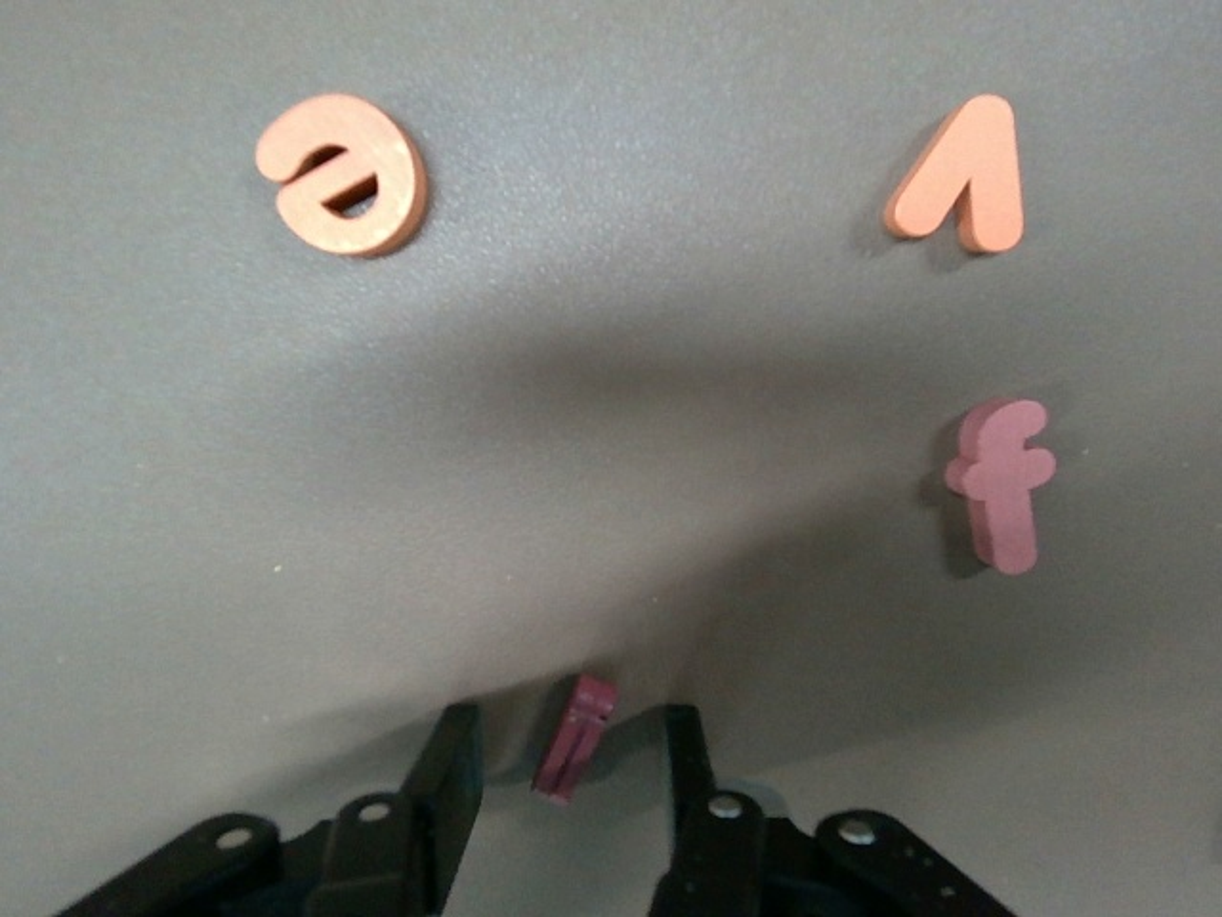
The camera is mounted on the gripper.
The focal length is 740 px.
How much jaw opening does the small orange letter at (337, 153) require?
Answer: 25 millimeters
